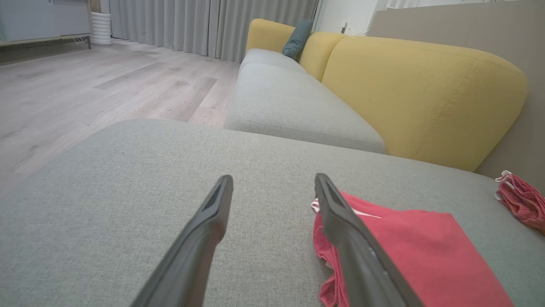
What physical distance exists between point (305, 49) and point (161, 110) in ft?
5.199

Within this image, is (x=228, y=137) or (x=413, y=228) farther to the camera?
(x=228, y=137)

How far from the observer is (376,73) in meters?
0.921

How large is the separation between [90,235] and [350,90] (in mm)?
1205

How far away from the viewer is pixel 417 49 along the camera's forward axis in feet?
2.440

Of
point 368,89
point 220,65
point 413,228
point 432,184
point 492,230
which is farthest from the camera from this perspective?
point 220,65

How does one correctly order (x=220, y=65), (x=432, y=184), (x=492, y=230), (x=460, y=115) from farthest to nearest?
(x=220, y=65)
(x=460, y=115)
(x=432, y=184)
(x=492, y=230)

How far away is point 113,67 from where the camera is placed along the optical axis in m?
1.876

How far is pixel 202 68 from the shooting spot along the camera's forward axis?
2566mm

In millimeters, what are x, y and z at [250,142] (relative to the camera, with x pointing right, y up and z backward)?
(-43, 40, -420)

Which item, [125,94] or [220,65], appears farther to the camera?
[220,65]

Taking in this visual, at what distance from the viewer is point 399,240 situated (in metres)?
0.213

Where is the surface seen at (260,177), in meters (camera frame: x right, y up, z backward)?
(-0.018, -0.023, -0.317)

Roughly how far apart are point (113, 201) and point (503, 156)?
1.042m

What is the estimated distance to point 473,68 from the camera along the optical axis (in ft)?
1.812

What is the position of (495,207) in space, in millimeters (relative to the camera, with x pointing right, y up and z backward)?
(448, -89, -394)

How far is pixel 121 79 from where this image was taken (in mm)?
1665

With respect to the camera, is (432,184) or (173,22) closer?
(432,184)

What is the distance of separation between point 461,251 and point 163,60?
311.0 cm

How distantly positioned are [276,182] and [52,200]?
10.69 inches

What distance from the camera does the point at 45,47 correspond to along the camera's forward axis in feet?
6.723

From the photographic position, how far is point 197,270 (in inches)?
2.43

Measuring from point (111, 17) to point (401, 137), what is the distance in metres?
4.304
